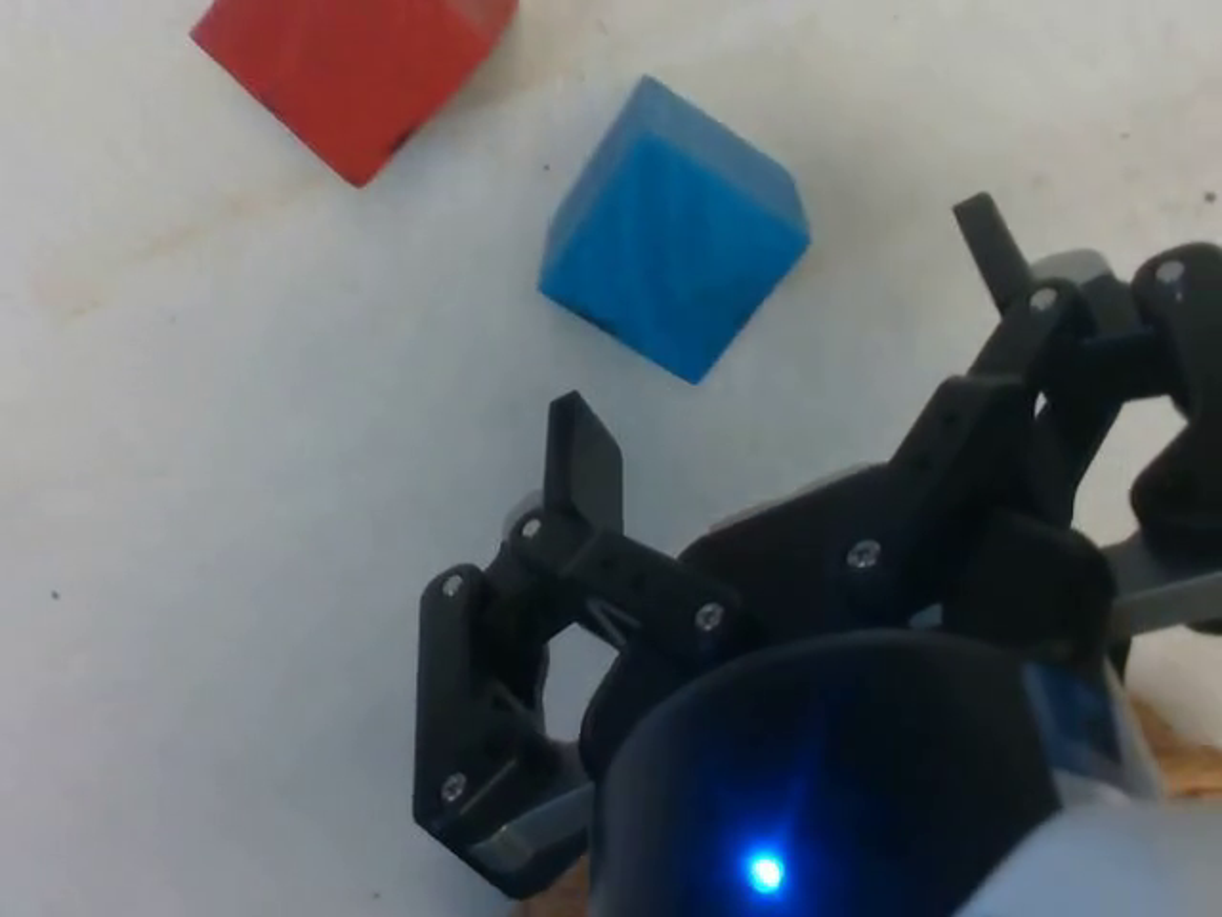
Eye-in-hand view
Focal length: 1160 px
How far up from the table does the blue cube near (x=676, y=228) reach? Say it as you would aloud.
Five centimetres.
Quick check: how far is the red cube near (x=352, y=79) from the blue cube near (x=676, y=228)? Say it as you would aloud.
Eight centimetres.
